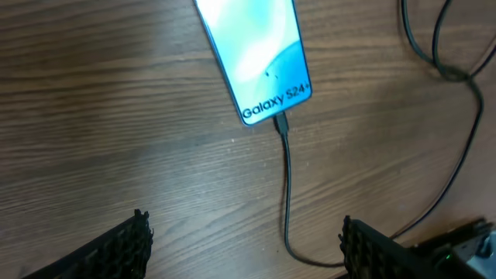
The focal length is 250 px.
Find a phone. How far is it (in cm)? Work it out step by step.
Location: (252, 28)
Edge pixels: (219, 64), (299, 33)
Size in pixels = √((299 - 219)² + (64 - 33)²) = 86 px
Physical size ≈ 7.4 cm
Distance from the camera = focal length × physical size / size in pixels = 250 × 7.4 / 86 = 21.5 cm
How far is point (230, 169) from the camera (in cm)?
25.8
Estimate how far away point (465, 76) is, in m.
0.312
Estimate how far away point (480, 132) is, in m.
0.383
